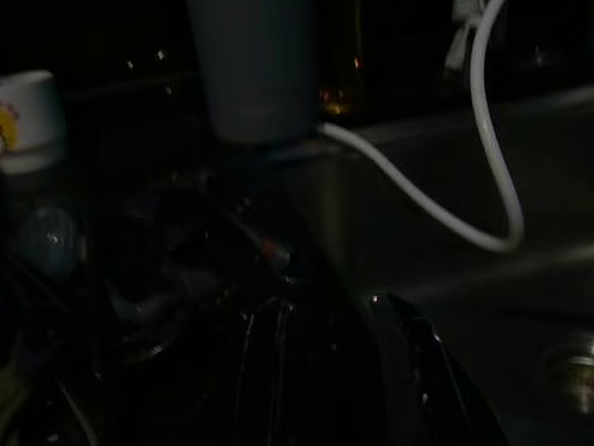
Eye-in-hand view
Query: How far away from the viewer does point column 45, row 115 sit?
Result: Point column 45, row 115 sits about 46.7 cm away.
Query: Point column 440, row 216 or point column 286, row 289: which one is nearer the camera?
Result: Going with point column 286, row 289.
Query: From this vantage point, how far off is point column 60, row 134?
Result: Maybe 48.8 cm.
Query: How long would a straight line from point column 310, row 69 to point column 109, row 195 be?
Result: That's roughly 22.1 cm.
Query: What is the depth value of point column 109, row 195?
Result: Close to 38.4 cm.
